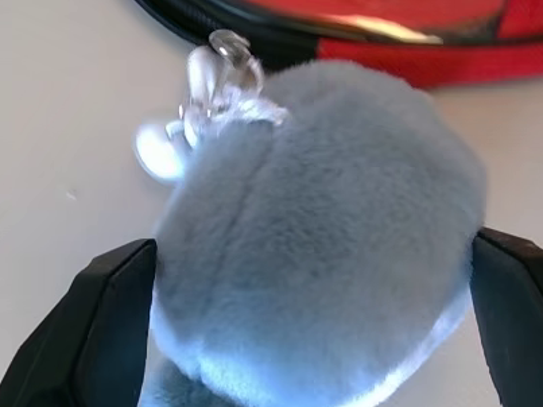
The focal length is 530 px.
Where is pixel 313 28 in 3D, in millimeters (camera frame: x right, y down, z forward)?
(14, -59, 183)

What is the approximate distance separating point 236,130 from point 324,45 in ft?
0.218

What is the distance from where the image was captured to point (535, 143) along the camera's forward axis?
0.181 meters

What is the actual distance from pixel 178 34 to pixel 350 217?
11.1 cm

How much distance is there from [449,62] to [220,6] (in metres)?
0.080

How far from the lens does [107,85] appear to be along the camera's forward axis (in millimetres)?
184

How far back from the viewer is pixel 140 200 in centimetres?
17.2

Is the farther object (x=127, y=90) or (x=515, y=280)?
(x=127, y=90)

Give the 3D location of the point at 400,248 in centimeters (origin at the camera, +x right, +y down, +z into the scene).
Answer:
(2.7, 0.9, 11.1)

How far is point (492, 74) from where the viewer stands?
0.603ft

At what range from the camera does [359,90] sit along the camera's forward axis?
12.8cm

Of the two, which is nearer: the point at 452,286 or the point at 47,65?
the point at 452,286

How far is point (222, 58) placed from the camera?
0.522 ft

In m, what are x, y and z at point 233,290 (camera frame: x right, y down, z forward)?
(-0.008, 0.018, 0.109)

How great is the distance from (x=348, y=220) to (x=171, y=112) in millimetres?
92

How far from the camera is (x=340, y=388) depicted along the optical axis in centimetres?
10.2

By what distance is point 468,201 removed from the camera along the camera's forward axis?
0.388 feet

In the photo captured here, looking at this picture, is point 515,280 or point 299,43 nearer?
point 515,280

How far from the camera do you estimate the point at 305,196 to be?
0.116m

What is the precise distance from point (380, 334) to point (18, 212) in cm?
12.4

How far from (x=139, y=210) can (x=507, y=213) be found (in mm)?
119
